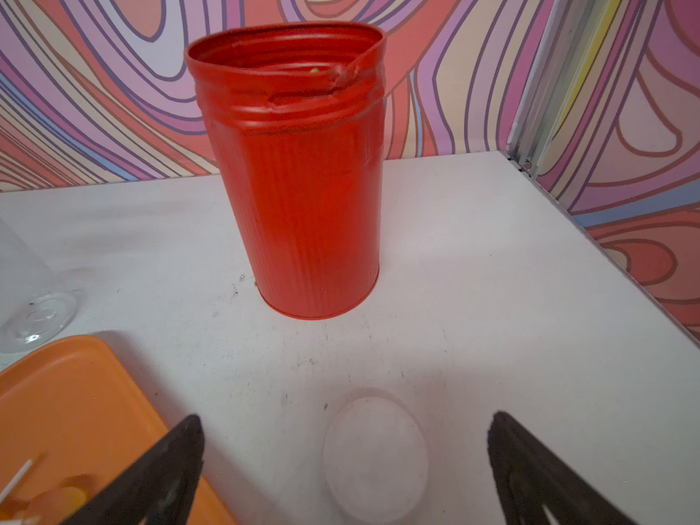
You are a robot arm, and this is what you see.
In camera coordinates, point (85,377) has a depth of 7.6 inches.
Point (91,108) is more remote from the camera than the pale round disc at (375,458) by 8.4 inches.
The distance separating the pale round disc at (375,458) and the red can at (307,204) is roughly 5.0 inches.
When point (575,141) and the red can at (307,204) are compared by camera distance, the farther is point (575,141).
Along the camera's viewing axis, point (477,270) is 10.0 inches out.
